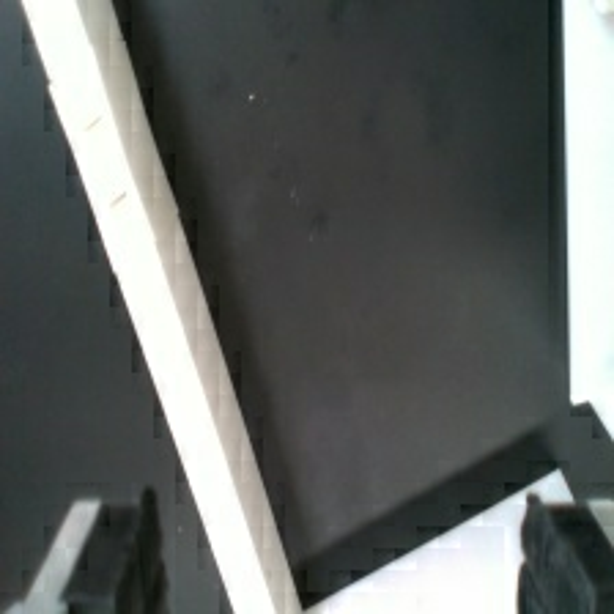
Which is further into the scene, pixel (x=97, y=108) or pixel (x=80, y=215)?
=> pixel (x=80, y=215)
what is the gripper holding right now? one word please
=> nothing
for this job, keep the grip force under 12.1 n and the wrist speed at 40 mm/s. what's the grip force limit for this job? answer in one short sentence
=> the grip force should stay under 12.1 n.
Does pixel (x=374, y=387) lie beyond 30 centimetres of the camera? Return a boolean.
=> false
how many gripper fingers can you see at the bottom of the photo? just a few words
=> two fingers
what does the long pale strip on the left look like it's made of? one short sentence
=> it looks like painted wood or plastic, but it's hard to tell which.
